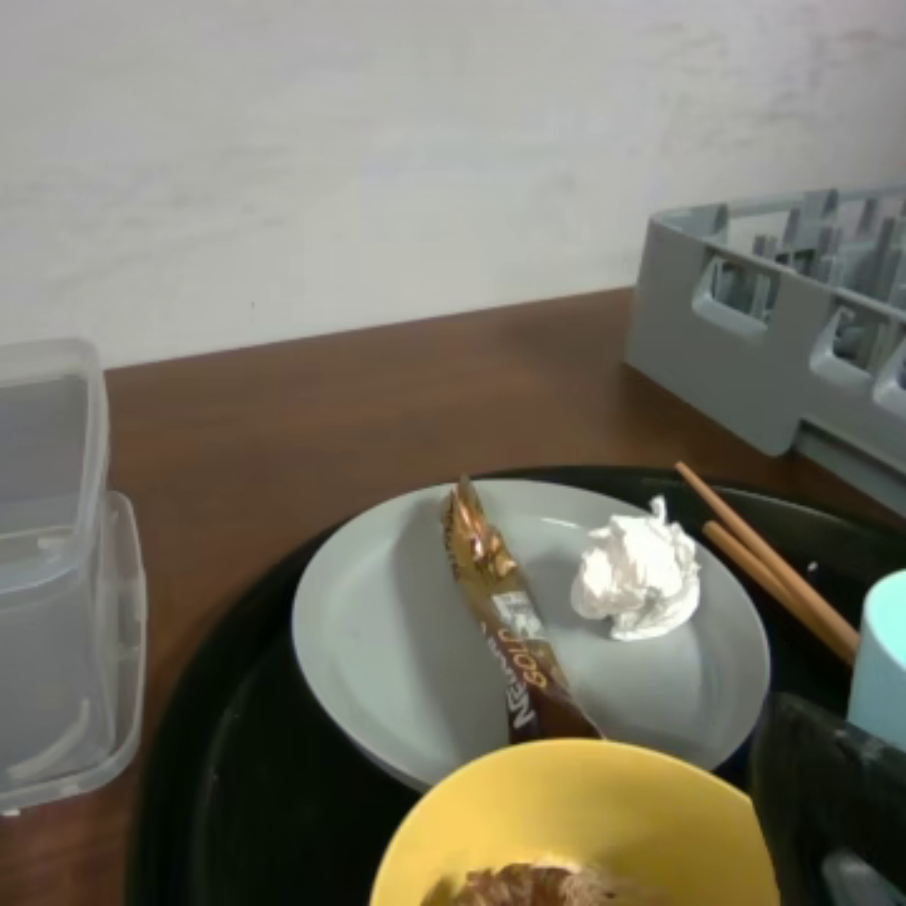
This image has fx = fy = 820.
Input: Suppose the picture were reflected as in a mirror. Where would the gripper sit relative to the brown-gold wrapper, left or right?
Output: Right.
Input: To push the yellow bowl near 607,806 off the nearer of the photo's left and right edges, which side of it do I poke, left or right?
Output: Left.
